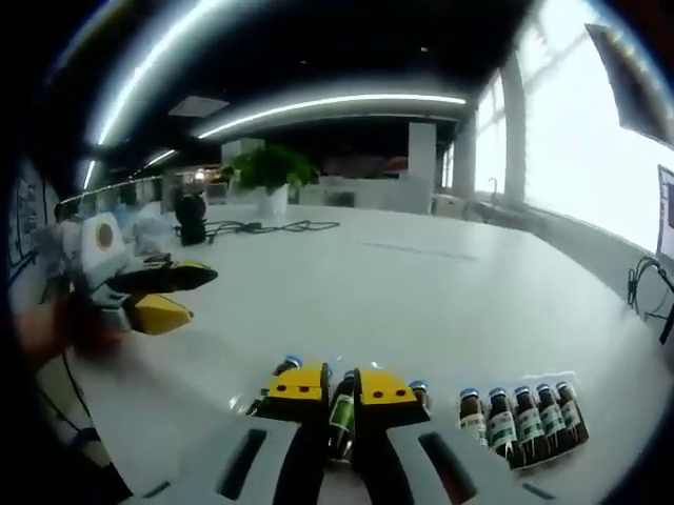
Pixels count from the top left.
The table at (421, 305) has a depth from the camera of 28 cm.
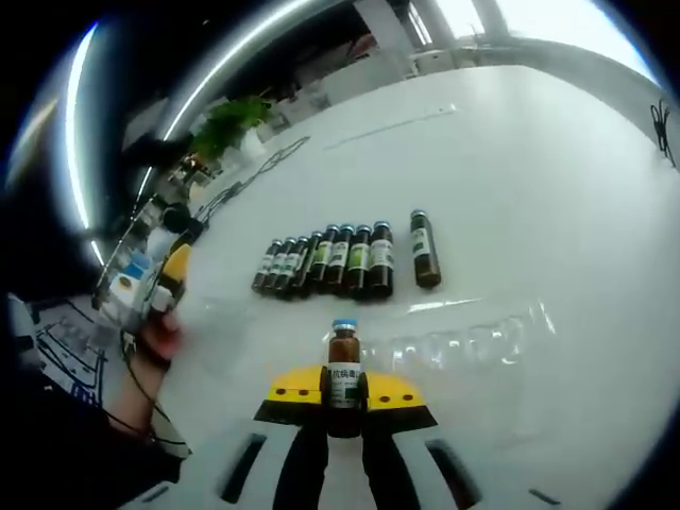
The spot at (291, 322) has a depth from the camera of 19 cm.
